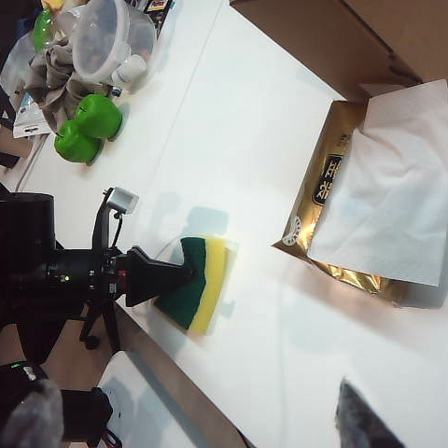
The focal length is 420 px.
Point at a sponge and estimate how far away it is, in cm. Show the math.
Pixel: (189, 305)
Edges: (177, 323), (211, 238)
Apparent size = √((211 − 177)² + (323 − 238)²) = 92 px
Real size ≈ 10.8 cm
Distance from the camera = focal length × real size ÷ apparent size = 420 × 10.8 ÷ 92 = 49.3 cm
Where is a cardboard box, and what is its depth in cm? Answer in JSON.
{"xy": [355, 42], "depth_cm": 25.8}
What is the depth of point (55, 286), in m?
0.434
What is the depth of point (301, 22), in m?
0.263
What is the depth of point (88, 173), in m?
0.865
